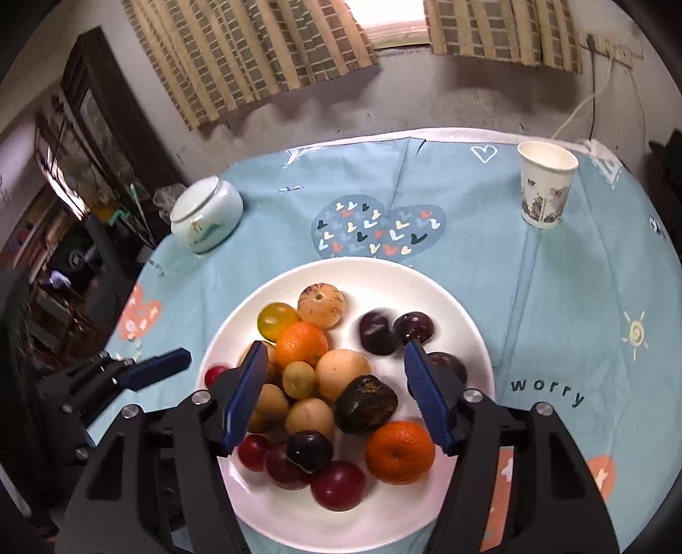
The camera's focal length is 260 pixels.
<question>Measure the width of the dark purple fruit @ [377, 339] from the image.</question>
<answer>Probably around 2.5 cm.</answer>
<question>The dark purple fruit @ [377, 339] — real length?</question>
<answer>Estimated 3.6 cm.</answer>
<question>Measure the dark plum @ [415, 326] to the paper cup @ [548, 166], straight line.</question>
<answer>Somewhere around 19.7 cm.</answer>
